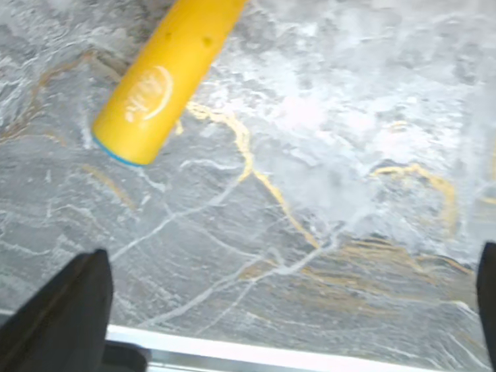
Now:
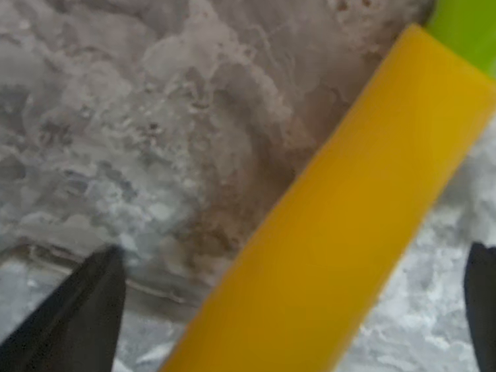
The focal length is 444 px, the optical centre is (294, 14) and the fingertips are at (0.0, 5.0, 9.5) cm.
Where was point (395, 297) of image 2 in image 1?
[292, 93]
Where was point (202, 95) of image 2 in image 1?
out of view
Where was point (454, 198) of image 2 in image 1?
[309, 16]
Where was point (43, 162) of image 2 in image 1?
out of view
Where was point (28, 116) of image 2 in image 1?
out of view
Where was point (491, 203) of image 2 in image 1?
[330, 20]
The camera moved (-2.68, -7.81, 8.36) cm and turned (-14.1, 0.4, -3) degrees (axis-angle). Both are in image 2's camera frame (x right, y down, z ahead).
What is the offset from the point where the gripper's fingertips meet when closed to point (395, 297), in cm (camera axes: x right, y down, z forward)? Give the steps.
Match in image 1: (292, 93)
Lens distortion: small
Corrected for the turn = (292, 93) rotated by (14.1, -0.4, 3) degrees = (288, -17)
Shift in y = -17 - 297 = -314 px
Pixels from centre = -17 - 14 = -31 px
Depth = (focal length * move down - pixels from centre * move ahead) / shift = (444 * (-7.81) - (-31) * 8.36) / (-314) = (-3467.64 - (-259.16)) / (-314) = -3208.48 / (-314) = 10.2 cm
Right of the camera ≈ 2.3 cm
Down from the camera ≈ 6.1 cm
Offset = (right, down, depth) - fingertips = (2.3, 6.1, 10.2) - (0.0, 5.0, 9.5) = (2.3, 1.1, 0.7) cm
If I closed now, would that point be between the fingertips? maybe
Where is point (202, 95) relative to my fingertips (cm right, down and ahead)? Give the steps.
Match in image 1: out of view, so can't triangulate
Depth ≈ 7.6 cm
Right of the camera = (x - centre x) * depth / focal length = (202 - 294) * 7.6 / 444 = -1.6 cm
Down from the camera = (y - centre y) * depth / focal length = (95 - 14) * 7.6 / 444 = 1.4 cm
Offset = (right, down, depth) - fingertips = (-1.6, 1.4, 7.6) - (0.0, 5.0, 9.5) = (-1.6, -3.6, -1.9) cm
If I closed now, would that point be between the fingertips? no
